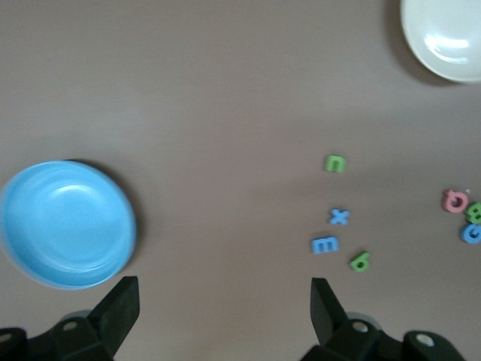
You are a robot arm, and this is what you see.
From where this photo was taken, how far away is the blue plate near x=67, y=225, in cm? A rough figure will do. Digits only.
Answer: 45
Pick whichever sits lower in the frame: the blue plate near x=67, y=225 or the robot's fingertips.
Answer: the robot's fingertips
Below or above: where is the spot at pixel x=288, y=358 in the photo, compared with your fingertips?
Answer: below
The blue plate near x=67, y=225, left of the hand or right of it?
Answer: left
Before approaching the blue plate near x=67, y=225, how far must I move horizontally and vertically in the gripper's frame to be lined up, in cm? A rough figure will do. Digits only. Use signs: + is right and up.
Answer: [-26, -3]
